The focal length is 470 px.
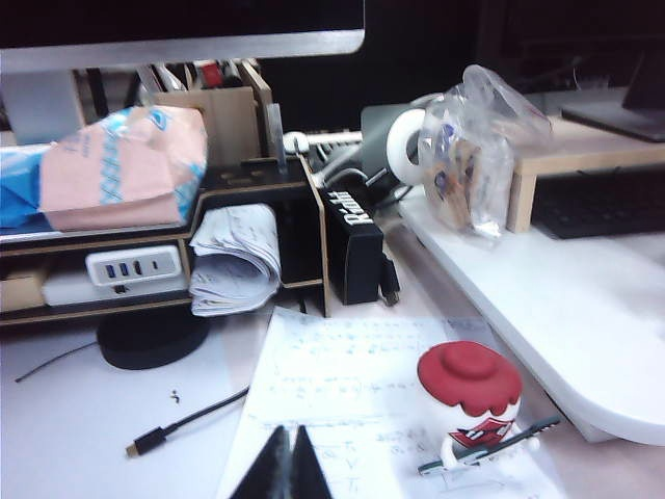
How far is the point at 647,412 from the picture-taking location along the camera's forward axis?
27.7 cm

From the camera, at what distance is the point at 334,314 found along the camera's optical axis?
483 millimetres

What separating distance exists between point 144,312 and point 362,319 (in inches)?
8.38

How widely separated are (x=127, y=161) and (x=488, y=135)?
327 mm

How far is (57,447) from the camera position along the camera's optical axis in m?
0.34

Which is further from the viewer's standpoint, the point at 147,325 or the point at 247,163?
the point at 247,163

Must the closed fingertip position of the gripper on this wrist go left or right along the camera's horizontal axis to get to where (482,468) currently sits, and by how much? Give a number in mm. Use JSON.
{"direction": "right", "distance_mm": 103}

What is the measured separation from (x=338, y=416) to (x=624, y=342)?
0.706 feet

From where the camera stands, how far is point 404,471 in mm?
312

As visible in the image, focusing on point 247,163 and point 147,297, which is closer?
point 147,297

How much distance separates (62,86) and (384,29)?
1.594ft

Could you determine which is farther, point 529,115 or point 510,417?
point 529,115

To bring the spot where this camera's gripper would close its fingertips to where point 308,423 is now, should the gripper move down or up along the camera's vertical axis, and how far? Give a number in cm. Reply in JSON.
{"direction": "down", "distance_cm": 9.3}

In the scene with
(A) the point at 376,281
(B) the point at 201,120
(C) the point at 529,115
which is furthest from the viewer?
(B) the point at 201,120

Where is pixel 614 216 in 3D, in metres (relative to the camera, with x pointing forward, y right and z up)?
(0.501, 0.291, 0.033)

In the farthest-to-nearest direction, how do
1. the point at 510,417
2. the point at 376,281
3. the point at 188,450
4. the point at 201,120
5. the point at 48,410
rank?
the point at 201,120
the point at 376,281
the point at 48,410
the point at 188,450
the point at 510,417

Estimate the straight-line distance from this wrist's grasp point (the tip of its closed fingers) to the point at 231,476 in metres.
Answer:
0.25

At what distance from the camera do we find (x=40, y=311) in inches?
16.90

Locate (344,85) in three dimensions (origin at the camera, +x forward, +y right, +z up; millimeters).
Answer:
(821, 10, 281)

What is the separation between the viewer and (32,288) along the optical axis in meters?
0.42

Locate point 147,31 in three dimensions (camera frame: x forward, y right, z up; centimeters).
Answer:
(39.5, -15.9, 18.0)

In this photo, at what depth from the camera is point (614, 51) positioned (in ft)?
1.87

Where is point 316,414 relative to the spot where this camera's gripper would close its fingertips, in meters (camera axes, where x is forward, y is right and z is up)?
(0.265, -0.008, -0.089)

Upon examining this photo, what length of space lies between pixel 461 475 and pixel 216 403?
0.607ft

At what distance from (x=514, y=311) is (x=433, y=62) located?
531 millimetres

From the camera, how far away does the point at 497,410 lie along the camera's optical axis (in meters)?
0.28

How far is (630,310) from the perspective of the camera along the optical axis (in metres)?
0.38
